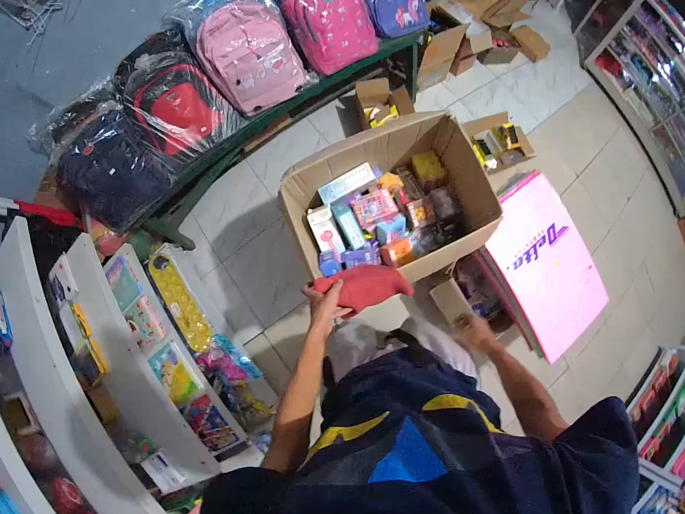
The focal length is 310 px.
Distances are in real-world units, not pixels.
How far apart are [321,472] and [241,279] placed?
1.293 meters

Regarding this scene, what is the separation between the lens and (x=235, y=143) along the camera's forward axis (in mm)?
1085

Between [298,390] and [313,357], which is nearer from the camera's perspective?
[298,390]

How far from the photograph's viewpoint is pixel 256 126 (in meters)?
1.072

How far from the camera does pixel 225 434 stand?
0.922 metres

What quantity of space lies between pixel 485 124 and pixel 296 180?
1141 millimetres

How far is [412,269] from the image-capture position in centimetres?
71.1

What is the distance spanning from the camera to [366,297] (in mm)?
668

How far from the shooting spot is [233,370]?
1.155m

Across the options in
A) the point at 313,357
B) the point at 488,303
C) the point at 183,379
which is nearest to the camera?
the point at 313,357

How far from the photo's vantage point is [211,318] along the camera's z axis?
53.21 inches

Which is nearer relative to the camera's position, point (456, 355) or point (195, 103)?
point (456, 355)

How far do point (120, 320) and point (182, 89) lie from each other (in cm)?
78.0

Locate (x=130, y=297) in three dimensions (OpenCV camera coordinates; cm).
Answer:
(-79.9, 15.3, 96.2)

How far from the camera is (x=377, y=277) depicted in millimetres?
674

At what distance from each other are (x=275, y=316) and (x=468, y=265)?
90.6 cm

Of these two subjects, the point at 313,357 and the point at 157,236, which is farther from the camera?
the point at 157,236

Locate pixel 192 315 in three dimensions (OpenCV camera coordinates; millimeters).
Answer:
(-634, 245, 1183)

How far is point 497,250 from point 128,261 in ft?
4.478

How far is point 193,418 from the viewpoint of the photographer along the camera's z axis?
92.8cm

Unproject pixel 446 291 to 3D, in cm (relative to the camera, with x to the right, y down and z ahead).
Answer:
(39.4, 13.0, 112.1)

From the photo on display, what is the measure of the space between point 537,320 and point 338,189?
2.628 ft

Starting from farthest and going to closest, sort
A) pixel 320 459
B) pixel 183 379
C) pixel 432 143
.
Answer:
1. pixel 183 379
2. pixel 432 143
3. pixel 320 459
